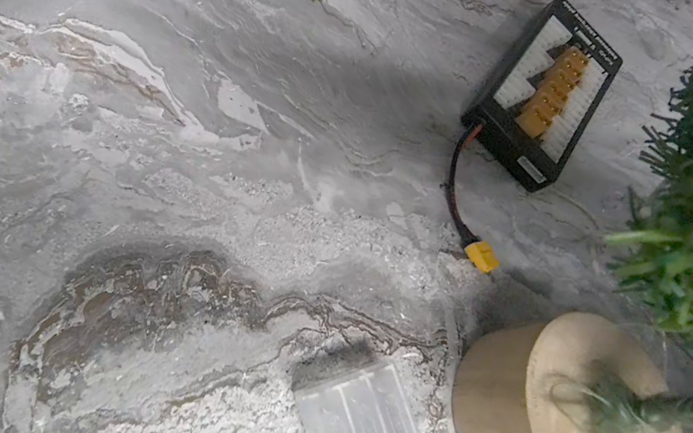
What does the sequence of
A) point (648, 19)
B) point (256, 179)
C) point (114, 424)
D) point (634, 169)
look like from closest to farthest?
point (114, 424) → point (256, 179) → point (634, 169) → point (648, 19)

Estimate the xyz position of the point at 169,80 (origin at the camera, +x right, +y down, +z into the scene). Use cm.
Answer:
(-9.9, -7.1, 27.8)

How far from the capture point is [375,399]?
25.5 centimetres

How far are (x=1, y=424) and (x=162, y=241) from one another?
0.103 m

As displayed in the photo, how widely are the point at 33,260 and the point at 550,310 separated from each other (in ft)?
0.987

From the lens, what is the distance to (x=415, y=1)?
397mm

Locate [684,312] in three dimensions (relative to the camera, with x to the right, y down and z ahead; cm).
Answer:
(8.2, 2.3, 15.3)

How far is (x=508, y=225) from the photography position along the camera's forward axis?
364 mm

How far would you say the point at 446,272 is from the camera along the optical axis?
326 mm

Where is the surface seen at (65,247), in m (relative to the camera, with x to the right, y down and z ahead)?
(-0.131, 0.013, 0.221)

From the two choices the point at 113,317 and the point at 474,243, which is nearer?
the point at 113,317

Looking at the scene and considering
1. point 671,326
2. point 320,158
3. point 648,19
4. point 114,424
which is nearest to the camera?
point 671,326

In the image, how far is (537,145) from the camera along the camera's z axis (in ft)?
1.230

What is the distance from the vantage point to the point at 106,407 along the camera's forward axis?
20.8cm

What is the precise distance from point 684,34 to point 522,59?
24.1 cm

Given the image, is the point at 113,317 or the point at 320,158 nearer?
the point at 113,317

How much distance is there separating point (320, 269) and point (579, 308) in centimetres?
18.1

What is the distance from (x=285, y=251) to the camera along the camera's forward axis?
27.8 centimetres

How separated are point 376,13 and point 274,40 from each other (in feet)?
0.280

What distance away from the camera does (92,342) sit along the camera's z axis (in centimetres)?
21.4

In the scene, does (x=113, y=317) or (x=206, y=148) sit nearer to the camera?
(x=113, y=317)

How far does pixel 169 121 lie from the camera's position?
27.0 centimetres

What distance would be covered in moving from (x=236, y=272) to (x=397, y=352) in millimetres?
98
